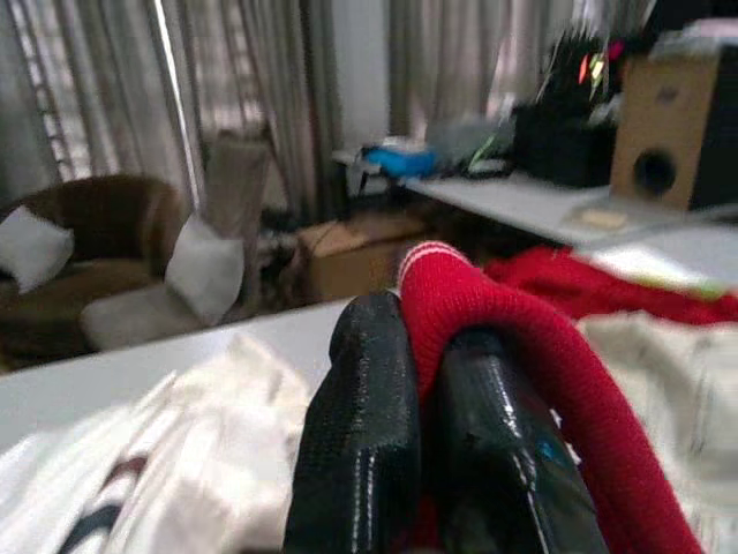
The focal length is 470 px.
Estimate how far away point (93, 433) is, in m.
0.328
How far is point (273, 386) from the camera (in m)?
0.505
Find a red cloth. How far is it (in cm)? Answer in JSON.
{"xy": [580, 289], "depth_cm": 64.2}
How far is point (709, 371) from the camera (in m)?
0.402
